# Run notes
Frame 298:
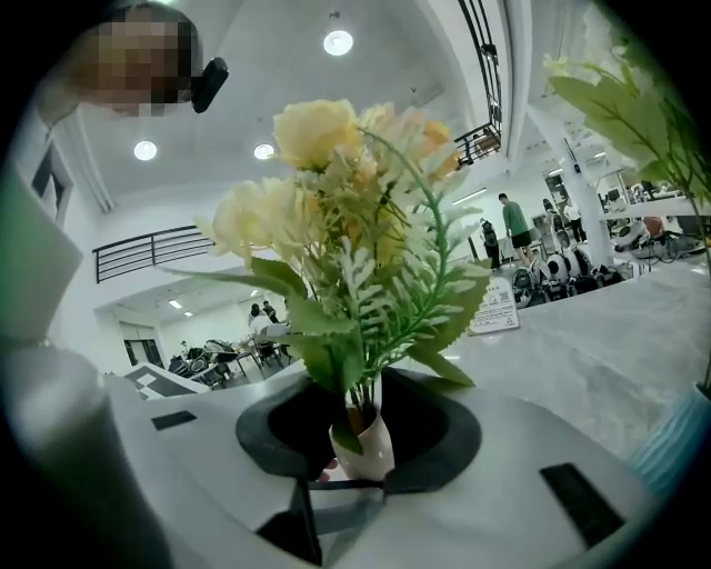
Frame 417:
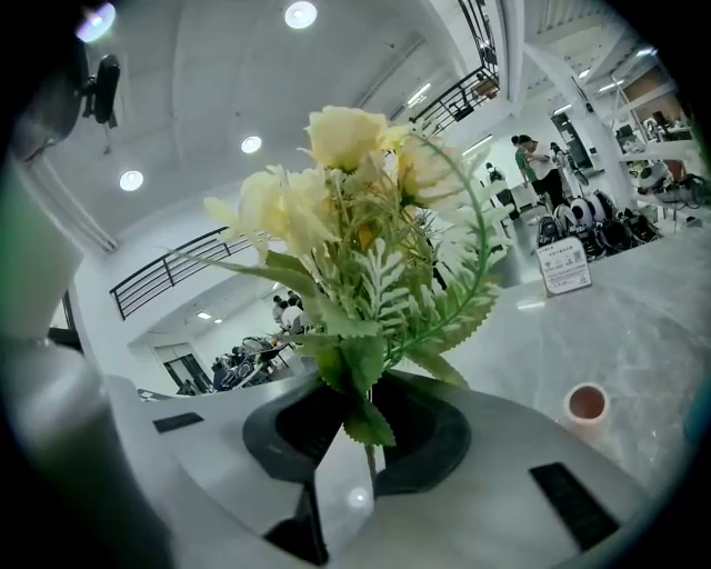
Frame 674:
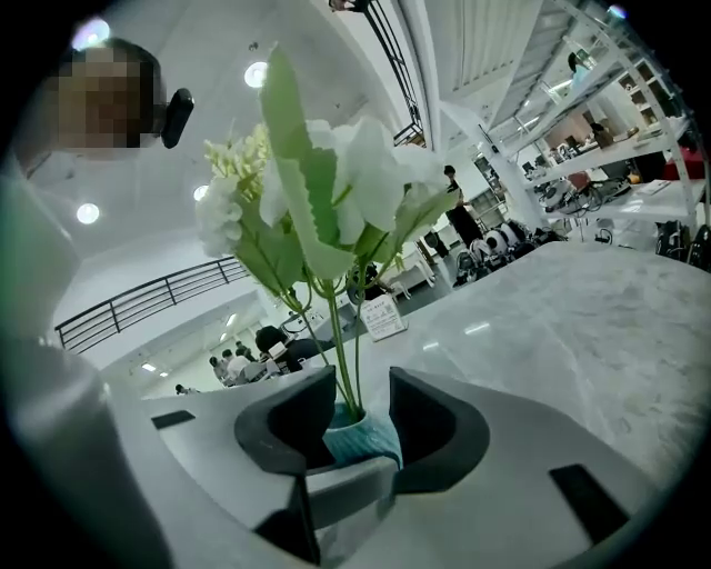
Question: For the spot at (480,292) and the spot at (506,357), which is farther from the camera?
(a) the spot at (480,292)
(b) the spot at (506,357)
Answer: (a)

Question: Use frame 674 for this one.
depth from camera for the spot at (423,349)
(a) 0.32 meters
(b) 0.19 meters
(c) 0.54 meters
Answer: (a)

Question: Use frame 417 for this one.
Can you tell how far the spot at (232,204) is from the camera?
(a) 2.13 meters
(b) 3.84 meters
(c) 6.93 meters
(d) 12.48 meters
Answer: (b)

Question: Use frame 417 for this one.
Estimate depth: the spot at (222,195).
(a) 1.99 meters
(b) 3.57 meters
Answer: (b)

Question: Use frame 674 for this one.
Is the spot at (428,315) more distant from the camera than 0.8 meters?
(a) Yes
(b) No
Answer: (b)

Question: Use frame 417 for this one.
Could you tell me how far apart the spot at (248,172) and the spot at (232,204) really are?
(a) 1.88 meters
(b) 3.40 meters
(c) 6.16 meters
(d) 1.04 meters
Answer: (d)

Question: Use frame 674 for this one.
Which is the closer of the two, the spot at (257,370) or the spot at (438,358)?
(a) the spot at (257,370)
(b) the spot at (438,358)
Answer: (b)

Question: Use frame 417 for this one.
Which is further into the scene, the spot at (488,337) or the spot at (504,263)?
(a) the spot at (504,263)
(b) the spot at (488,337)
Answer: (a)

